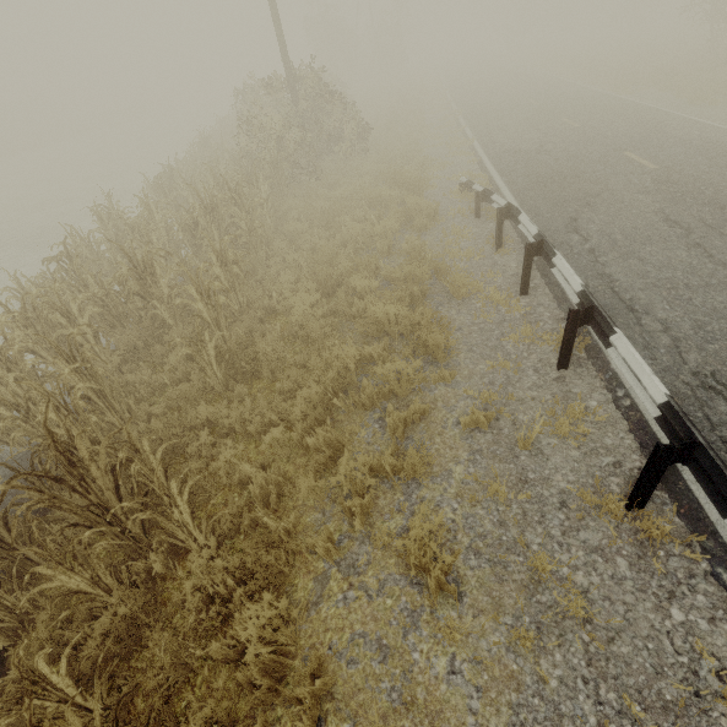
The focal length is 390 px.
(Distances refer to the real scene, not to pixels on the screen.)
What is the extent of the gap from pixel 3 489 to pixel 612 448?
18.4ft

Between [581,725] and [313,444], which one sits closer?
[581,725]

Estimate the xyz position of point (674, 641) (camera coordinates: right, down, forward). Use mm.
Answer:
(2337, 2090, 3008)

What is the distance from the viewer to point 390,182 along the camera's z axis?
11612 mm

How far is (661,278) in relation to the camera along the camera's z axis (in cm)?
628

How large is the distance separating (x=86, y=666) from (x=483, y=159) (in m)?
15.1

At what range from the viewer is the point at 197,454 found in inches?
202

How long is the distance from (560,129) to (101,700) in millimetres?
18636

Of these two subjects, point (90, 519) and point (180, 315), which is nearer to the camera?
point (90, 519)

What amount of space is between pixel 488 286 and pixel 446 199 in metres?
5.15

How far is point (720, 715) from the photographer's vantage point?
8.82 ft

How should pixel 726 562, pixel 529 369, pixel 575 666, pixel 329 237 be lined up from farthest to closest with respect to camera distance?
pixel 329 237 → pixel 529 369 → pixel 726 562 → pixel 575 666

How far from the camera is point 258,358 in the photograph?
610cm

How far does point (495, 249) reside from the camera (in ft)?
27.1

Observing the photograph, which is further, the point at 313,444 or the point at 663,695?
the point at 313,444

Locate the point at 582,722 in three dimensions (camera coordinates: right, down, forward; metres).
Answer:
(1.50, 2.46, 2.75)

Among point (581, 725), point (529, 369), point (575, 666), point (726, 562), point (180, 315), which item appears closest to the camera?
point (581, 725)

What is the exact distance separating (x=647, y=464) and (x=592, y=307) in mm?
2024

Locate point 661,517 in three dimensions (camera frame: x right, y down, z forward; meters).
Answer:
(2.75, 1.42, 3.68)

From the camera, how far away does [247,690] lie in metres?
3.10

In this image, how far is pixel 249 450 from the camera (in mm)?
4949

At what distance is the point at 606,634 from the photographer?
3.10 meters
